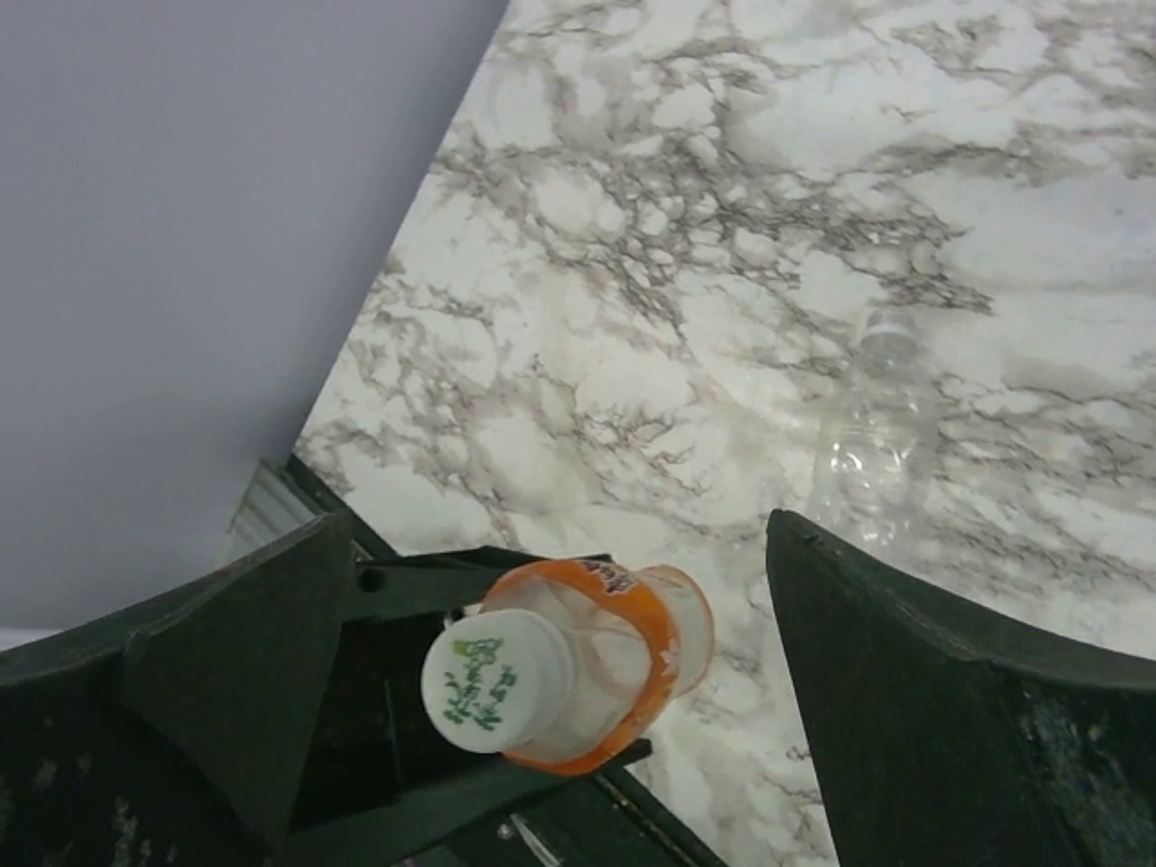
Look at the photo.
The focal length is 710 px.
The whitish round plastic cap located at column 499, row 669 is roughly 0.034m across.
